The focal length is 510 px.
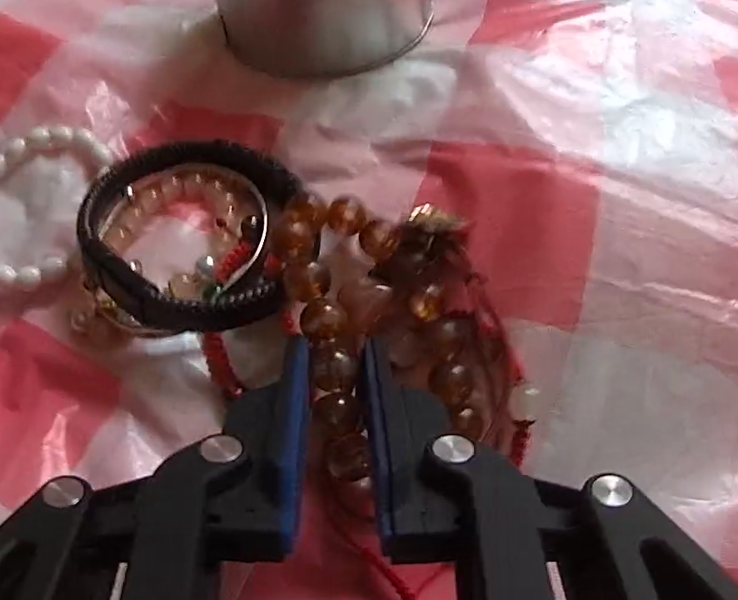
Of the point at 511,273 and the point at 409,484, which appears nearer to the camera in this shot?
the point at 409,484

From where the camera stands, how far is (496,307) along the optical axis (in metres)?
0.13

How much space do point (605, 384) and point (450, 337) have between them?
0.142 feet

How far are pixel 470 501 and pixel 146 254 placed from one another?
0.12m

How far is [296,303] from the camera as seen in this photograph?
5.28 inches

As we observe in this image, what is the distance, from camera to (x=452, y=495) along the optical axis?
7.7cm

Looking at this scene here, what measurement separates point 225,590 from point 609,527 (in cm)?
8.8

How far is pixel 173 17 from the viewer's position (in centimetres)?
20.2

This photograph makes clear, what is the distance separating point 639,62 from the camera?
173 millimetres

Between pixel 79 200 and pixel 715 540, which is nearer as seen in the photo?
pixel 715 540

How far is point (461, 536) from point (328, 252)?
0.278 feet

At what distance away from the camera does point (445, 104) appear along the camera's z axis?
168mm

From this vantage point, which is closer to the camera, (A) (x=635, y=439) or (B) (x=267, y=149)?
(A) (x=635, y=439)

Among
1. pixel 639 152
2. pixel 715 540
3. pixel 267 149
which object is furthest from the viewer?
pixel 267 149

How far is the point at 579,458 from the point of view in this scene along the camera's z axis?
0.12 m

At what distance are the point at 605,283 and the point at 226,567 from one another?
121 mm

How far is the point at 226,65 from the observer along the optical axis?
0.19 m

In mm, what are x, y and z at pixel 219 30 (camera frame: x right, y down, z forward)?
(-68, -122, 205)

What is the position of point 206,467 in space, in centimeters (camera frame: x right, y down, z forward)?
(-2.5, 2.7, 7.6)

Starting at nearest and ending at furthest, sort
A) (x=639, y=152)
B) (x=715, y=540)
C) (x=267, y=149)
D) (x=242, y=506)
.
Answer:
(x=242, y=506), (x=715, y=540), (x=639, y=152), (x=267, y=149)

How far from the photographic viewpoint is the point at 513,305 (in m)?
0.13

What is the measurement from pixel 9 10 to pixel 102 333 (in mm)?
178

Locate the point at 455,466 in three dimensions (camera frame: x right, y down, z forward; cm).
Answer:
(1.4, 2.7, 7.8)
